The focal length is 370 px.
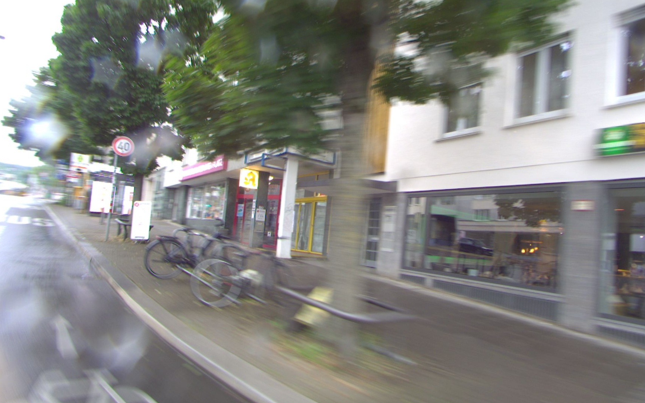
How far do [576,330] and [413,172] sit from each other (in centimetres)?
539

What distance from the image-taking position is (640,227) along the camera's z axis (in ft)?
36.4

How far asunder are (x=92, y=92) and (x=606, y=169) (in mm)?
13954

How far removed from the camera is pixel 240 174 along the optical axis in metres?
17.3

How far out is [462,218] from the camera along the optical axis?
1286cm

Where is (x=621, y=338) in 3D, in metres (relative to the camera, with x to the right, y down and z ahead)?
(5.17, 2.27, 6.04)

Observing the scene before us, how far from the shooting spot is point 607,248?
6408 mm

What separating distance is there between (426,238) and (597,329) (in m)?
4.04

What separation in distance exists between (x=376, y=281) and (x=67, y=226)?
12311 millimetres

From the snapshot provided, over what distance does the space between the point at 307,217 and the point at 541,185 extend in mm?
9358

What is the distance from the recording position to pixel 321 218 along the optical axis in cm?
1426

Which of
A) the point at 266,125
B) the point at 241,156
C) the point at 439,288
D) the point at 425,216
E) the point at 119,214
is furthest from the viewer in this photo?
the point at 119,214

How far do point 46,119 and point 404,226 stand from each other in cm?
3082

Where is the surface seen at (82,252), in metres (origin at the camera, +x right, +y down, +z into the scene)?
(-6.23, 1.29, 9.77)

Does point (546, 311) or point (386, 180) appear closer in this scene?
point (546, 311)

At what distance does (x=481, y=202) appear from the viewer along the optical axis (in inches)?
378

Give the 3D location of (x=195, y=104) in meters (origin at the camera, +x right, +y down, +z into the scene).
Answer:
(-2.03, -1.49, 6.07)

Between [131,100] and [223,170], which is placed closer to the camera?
[131,100]

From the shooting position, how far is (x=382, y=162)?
11.5 m

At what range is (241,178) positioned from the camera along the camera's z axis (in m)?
15.4

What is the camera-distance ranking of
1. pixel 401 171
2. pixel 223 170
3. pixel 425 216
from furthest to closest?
pixel 223 170, pixel 425 216, pixel 401 171

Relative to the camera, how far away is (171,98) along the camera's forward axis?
6.13 meters

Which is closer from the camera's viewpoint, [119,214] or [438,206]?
[438,206]
